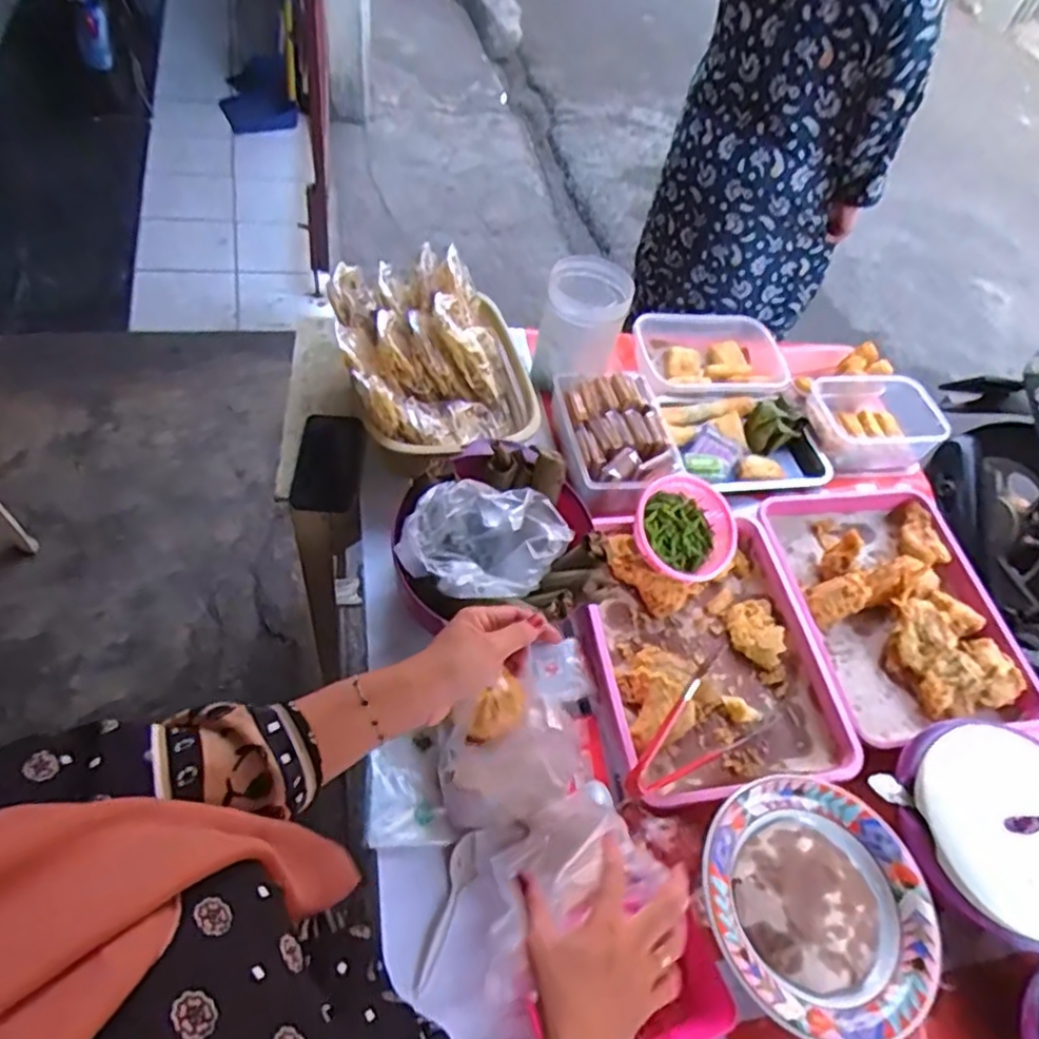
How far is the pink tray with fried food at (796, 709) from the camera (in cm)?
83.7
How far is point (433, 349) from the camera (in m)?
0.89
